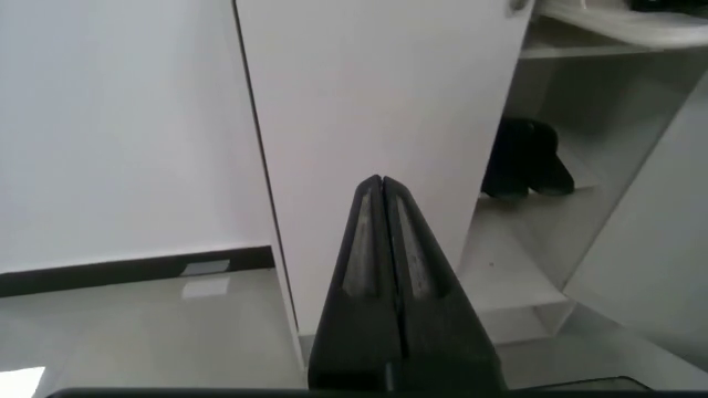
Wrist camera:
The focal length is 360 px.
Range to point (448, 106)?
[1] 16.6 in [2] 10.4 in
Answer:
1
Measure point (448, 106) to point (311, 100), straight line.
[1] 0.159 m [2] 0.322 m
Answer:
1
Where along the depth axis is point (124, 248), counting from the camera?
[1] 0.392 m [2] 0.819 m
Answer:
2
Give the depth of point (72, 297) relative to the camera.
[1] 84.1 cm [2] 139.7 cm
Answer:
1
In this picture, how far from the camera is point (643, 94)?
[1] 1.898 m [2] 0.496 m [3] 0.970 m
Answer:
2
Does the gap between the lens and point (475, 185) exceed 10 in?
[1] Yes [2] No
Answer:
1
